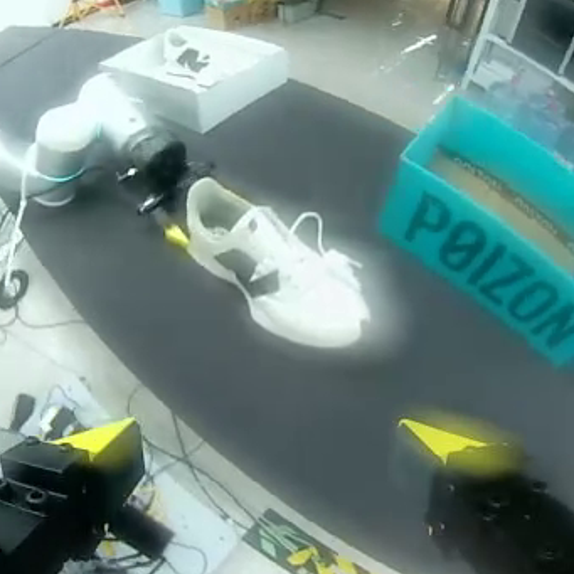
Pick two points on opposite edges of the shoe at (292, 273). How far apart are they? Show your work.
Actual size: about 28.1 cm
Edge pixels: (201, 180), (356, 339)
Apparent size = sqrt((356 - 201)^2 + (339 - 180)^2) = 222 px
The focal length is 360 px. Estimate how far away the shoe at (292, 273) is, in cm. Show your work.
Depth = focal length * actual size / apparent size = 360 * 28.1 / 222 = 45.6 cm
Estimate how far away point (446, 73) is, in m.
2.320
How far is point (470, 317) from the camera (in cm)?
48.0
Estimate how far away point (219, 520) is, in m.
0.912
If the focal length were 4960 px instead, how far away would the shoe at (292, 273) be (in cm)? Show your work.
Depth = focal length * actual size / apparent size = 4960 * 28.1 / 222 = 627.8 cm
